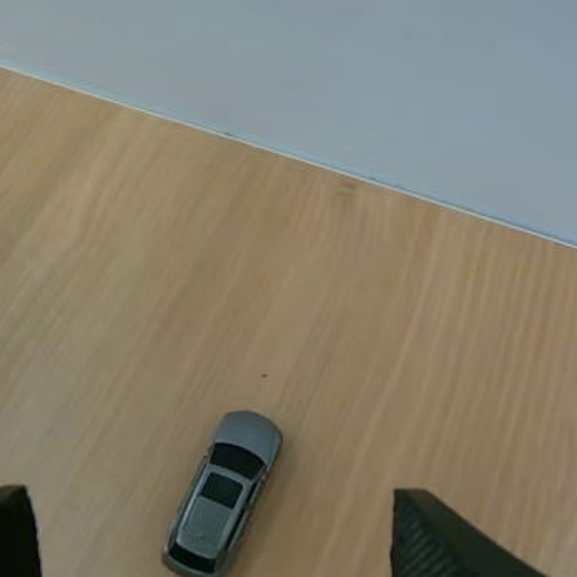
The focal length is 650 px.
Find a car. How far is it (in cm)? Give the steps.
Pixel: (213, 514)
Edge pixels: (191, 482), (254, 509)
Size in the image = √((254 - 191)² + (509 - 482)²) = 69 px
Actual size ≈ 2.5 cm
Distance = focal length × actual size / size in the image = 650 × 2.5 / 69 = 23.6 cm
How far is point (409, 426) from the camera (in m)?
0.273
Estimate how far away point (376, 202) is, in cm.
32.6
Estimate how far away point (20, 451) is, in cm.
26.7
